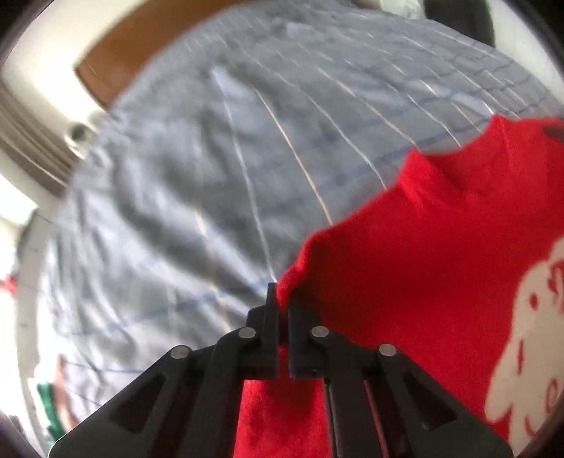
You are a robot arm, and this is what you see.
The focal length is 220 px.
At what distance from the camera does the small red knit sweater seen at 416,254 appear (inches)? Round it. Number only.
5
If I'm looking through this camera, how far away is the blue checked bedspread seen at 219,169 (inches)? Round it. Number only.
9
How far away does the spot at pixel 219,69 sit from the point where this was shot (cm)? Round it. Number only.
43
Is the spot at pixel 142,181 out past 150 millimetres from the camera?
yep
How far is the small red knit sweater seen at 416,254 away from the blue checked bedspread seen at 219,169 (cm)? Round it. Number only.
20
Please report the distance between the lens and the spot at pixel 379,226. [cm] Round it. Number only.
13
